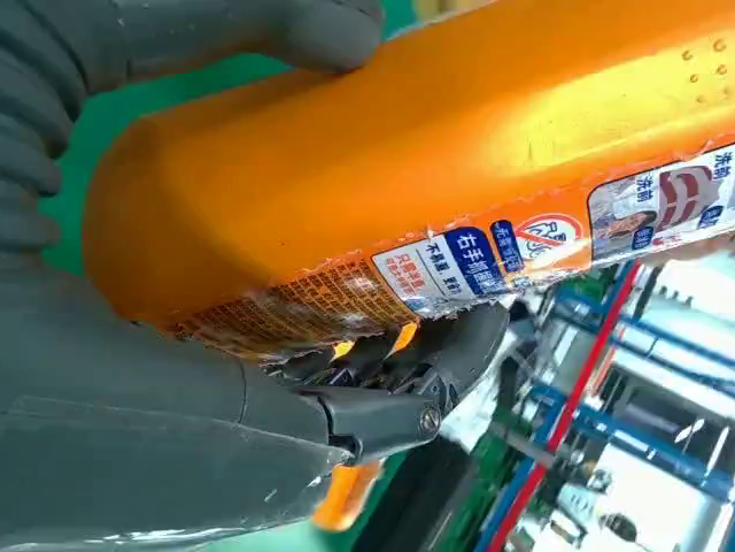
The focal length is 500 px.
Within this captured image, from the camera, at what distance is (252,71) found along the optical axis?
0.31 metres

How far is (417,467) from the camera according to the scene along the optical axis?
2.881 ft

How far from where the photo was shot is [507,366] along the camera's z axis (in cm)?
121.4

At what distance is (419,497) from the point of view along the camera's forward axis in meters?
0.85
